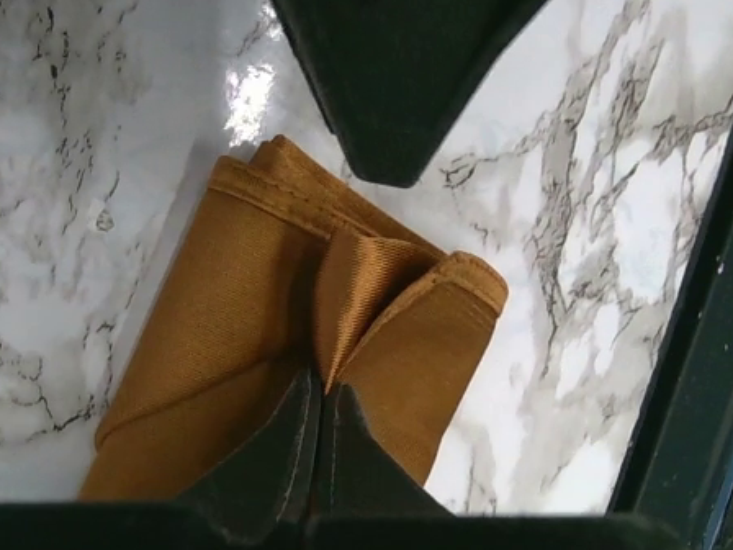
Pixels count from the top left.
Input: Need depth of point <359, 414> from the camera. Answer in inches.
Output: 4.6
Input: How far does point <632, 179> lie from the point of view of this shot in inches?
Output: 9.3
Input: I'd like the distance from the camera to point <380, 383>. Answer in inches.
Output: 6.3
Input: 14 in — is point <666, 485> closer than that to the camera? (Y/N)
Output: Y
